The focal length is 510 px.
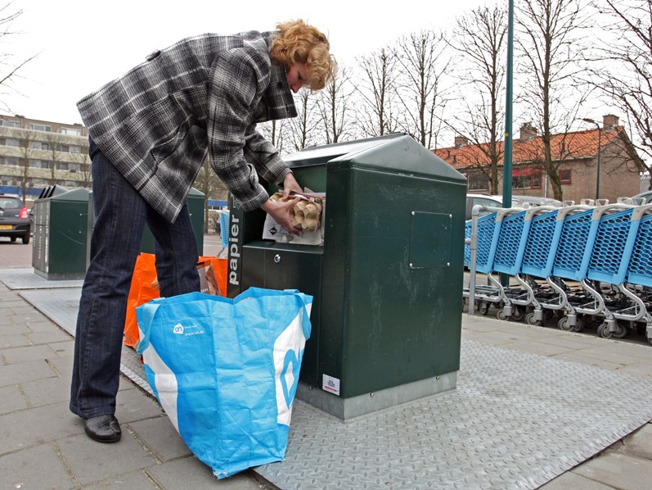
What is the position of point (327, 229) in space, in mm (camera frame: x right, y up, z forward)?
(5, 67, 2256)

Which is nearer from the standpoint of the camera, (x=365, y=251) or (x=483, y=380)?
(x=365, y=251)

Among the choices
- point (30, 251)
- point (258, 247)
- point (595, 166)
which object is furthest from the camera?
point (595, 166)

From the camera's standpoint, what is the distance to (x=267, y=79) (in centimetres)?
213

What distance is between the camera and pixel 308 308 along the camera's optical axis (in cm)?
203

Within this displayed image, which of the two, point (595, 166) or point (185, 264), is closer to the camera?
point (185, 264)

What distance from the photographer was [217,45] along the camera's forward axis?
2.08m

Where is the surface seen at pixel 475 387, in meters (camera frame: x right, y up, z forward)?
(0.82, -0.78, 2.82)

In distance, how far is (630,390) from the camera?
113 inches

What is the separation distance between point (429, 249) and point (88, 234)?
4.31 metres

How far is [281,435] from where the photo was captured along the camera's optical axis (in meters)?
1.87

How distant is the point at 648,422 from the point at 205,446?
6.63ft

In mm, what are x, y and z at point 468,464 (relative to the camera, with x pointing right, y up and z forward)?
(518, -799, 1881)

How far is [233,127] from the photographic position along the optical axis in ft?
6.79

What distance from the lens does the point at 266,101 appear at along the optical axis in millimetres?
2261

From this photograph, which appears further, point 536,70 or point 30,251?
point 536,70

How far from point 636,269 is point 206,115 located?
410cm

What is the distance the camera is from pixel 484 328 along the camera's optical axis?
489 centimetres

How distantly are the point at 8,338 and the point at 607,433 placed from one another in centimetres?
380

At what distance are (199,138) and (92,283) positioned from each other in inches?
30.5

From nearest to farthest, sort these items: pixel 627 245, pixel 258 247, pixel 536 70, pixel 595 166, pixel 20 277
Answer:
pixel 258 247
pixel 627 245
pixel 20 277
pixel 536 70
pixel 595 166

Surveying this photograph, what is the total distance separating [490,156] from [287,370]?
20.7 meters

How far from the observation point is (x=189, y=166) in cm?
227
